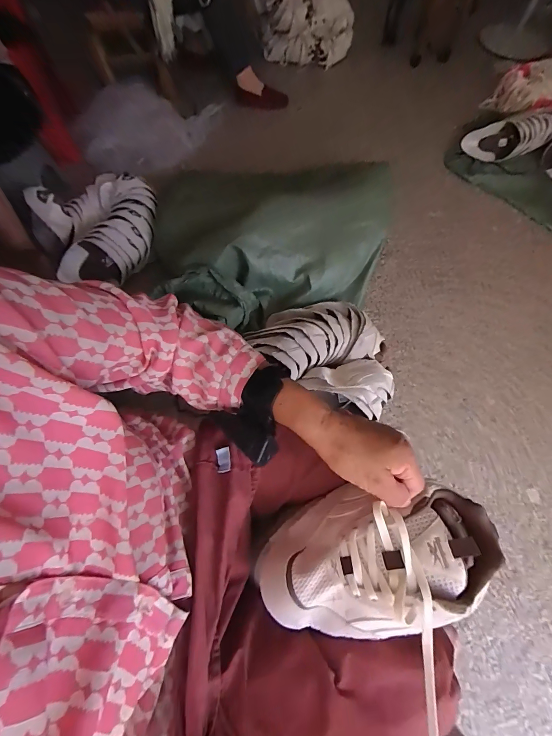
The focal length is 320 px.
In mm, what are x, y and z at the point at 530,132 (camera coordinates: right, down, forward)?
(973, -901, 1230)

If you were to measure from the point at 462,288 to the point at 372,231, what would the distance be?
1.291 feet

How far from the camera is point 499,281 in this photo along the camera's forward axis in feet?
3.522

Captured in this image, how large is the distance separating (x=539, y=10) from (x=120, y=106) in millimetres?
2171

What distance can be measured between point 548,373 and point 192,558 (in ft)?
3.581

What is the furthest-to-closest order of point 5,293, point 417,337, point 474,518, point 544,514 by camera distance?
point 417,337
point 544,514
point 474,518
point 5,293

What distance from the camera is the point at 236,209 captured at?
32.59 inches

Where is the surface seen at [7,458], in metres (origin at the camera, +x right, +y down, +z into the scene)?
(-0.163, 0.055, 0.195)

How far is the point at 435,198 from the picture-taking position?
3.902ft

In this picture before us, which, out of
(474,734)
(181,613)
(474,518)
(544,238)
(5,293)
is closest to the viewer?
(5,293)

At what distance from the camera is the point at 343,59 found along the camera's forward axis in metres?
1.482

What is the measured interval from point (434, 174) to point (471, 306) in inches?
22.48

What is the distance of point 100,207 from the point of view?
0.983m

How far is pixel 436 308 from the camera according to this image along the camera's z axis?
103.2 centimetres

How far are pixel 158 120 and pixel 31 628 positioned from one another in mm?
1474

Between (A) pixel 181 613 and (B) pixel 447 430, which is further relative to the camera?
(B) pixel 447 430

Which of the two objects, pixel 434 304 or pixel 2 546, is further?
pixel 434 304

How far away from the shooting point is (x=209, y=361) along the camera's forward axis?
0.327m

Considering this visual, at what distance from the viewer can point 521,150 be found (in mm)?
1258

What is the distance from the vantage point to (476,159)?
1.288 metres

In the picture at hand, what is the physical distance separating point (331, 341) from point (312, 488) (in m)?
0.491

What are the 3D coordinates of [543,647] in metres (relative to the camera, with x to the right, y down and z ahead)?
(0.568, 0.593, 0.683)

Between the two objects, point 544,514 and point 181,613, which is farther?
point 544,514
